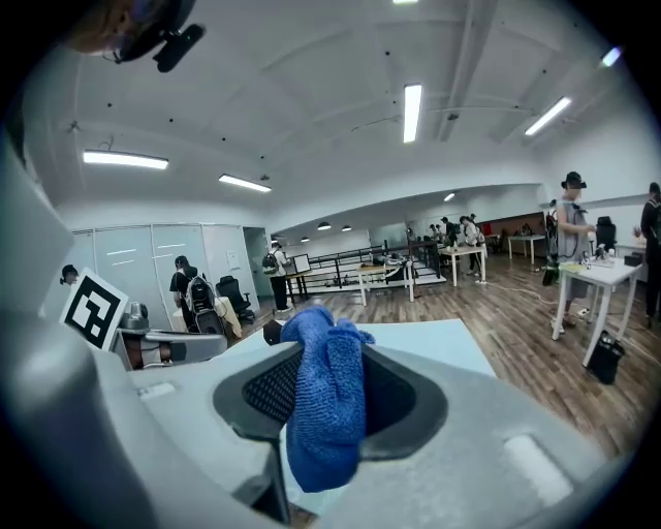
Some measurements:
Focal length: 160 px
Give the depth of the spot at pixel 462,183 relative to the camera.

around 2.693 metres

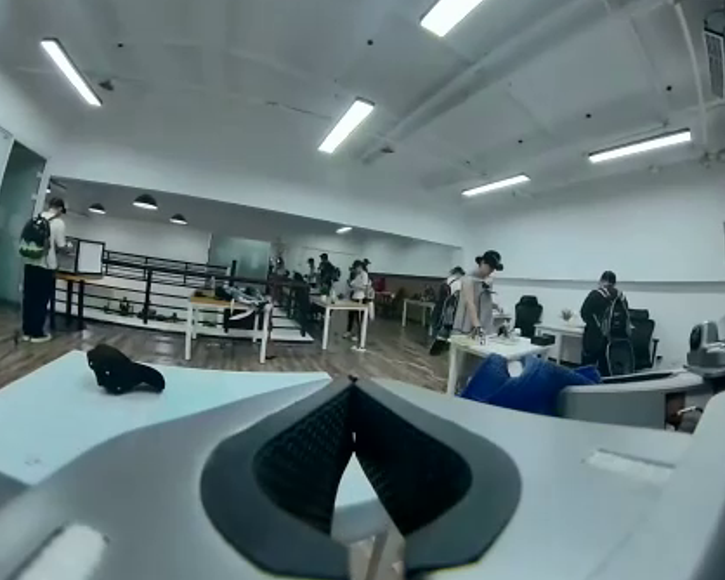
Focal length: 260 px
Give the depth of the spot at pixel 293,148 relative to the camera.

around 3.950 metres

